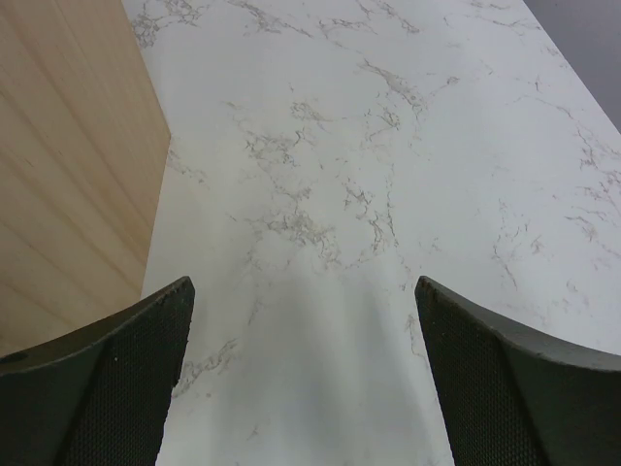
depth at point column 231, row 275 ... 22.0 centimetres
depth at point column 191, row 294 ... 15.5 centimetres
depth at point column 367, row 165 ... 26.6 centimetres
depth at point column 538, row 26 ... 36.3 centimetres
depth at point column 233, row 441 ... 17.8 centimetres
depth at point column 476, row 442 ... 10.0 centimetres
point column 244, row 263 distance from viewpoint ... 22.4 centimetres
